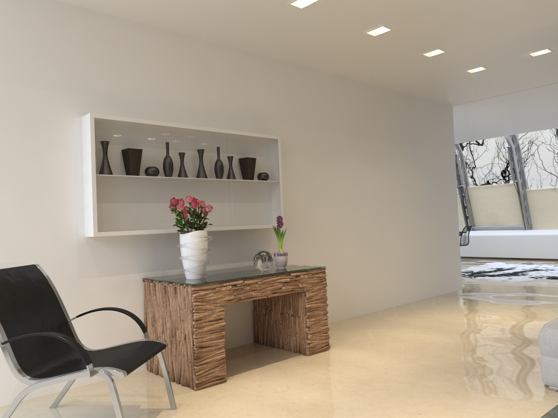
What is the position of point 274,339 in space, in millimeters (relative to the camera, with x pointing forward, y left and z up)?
(4487, 43, -1212)

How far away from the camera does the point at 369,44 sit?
4.82m

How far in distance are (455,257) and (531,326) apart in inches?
104

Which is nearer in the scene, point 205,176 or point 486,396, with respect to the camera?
point 486,396

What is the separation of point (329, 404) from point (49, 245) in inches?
88.9

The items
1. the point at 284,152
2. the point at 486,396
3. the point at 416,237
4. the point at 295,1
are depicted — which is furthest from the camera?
the point at 416,237

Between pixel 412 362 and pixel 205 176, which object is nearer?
pixel 412 362

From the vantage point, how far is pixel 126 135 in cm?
377

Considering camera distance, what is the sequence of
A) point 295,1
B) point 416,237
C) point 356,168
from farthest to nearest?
point 416,237
point 356,168
point 295,1

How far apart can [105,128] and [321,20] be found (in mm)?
2047

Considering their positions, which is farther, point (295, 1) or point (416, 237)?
point (416, 237)

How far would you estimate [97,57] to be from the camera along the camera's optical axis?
12.5 ft

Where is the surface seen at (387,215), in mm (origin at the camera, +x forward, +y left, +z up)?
(6345, -1427, -89)

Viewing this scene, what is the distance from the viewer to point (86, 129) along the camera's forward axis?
3642mm

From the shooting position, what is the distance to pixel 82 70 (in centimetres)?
374

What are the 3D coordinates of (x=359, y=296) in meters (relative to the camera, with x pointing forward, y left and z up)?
(5.88, -0.98, -1.06)

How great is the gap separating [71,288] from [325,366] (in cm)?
205

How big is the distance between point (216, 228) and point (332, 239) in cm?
175

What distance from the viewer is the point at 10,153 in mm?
3372

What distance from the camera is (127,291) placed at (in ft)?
12.8

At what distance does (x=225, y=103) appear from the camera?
465 centimetres

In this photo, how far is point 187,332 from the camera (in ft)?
11.4

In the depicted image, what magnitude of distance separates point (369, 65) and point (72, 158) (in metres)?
3.38
